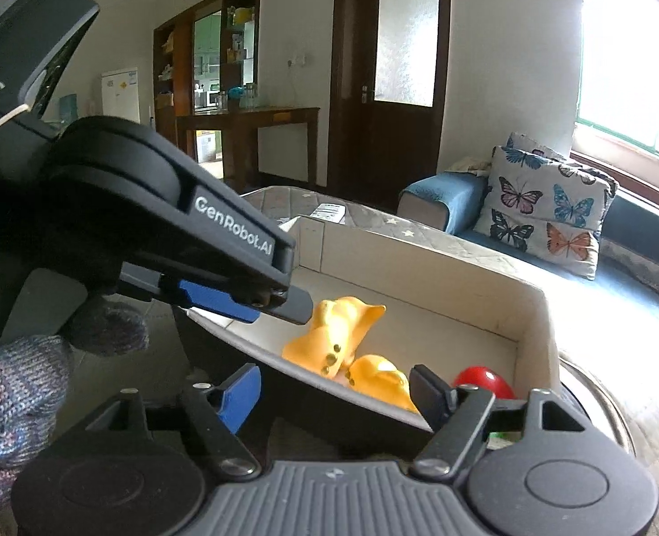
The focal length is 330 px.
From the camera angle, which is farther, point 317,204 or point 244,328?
point 317,204

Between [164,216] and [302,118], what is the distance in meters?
2.440

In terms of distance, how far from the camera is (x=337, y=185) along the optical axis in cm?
250.0

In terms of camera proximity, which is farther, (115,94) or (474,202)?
(115,94)

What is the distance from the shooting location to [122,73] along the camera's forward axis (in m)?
2.878

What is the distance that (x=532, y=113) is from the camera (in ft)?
4.625

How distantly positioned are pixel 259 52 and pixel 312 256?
9.205ft

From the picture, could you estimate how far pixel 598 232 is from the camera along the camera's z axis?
112.1 cm

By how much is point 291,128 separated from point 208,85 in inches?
88.05

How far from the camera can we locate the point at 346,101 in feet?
7.348

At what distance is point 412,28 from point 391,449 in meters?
2.565

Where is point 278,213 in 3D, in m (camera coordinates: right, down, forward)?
(-0.091, -0.098, 0.584)

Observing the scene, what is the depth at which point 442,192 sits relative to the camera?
118.7 centimetres

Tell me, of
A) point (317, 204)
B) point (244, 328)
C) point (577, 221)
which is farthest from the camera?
point (577, 221)

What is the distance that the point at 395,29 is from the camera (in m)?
1.947

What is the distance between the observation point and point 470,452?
0.059 m

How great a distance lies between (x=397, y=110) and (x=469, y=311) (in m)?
2.160

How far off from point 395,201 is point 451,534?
239.5 centimetres

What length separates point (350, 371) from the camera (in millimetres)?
231

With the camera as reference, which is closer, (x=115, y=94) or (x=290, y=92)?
(x=290, y=92)

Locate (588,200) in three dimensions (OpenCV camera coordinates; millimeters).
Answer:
(1130, -318, 1106)

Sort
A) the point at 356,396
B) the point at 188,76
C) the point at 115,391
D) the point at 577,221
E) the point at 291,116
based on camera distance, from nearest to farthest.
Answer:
the point at 356,396 → the point at 115,391 → the point at 577,221 → the point at 291,116 → the point at 188,76

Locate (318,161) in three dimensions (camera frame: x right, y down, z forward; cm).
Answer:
(-8.4, -82.6, 250.2)
